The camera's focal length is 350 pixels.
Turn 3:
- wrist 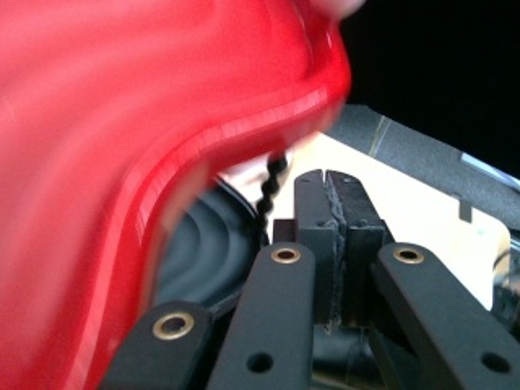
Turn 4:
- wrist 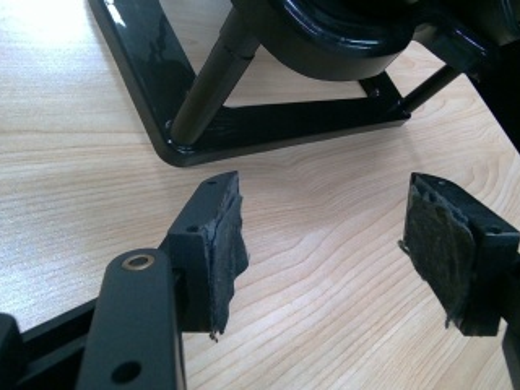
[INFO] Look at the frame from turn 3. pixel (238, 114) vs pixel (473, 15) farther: Pixel (473, 15)
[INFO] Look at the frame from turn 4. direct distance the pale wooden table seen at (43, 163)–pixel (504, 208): 44.8 centimeters
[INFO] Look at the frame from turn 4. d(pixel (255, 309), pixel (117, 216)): 7.9 centimeters
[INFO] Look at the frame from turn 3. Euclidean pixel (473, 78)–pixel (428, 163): 49.5 centimeters
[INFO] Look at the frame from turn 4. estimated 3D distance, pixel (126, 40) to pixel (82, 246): 11.8 centimeters
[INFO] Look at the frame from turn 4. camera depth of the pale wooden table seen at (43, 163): 16.0 centimeters
